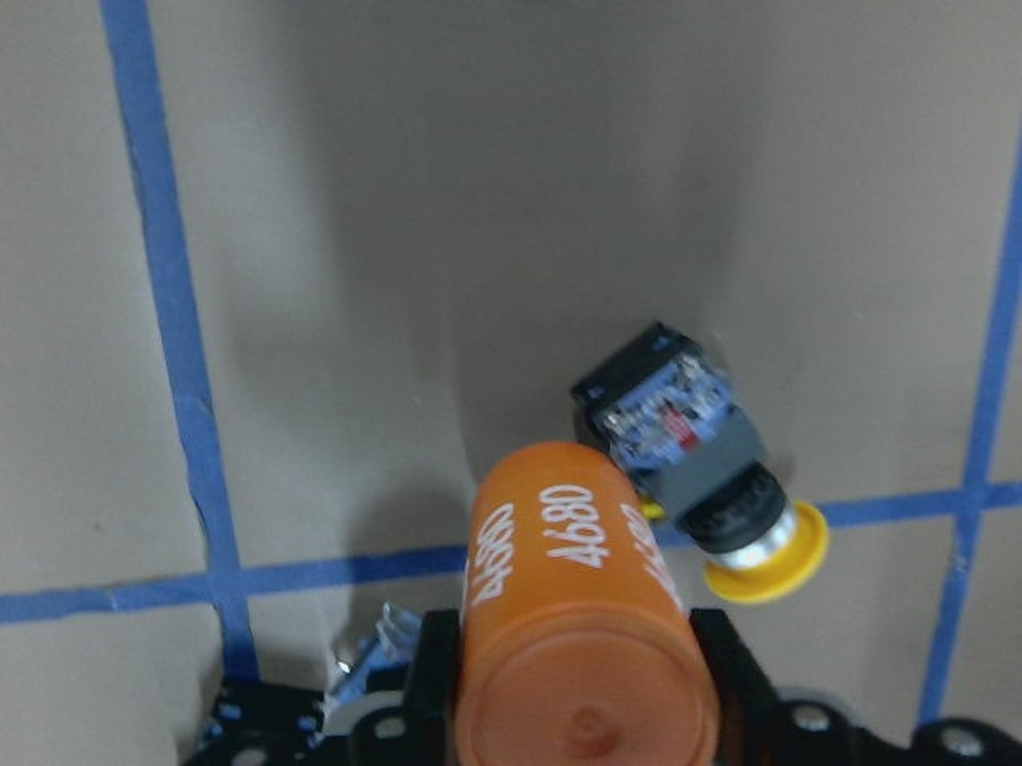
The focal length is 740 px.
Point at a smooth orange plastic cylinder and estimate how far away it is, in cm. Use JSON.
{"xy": [583, 669], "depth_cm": 12.5}
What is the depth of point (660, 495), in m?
0.192
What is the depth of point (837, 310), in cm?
21.7
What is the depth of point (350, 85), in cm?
17.7
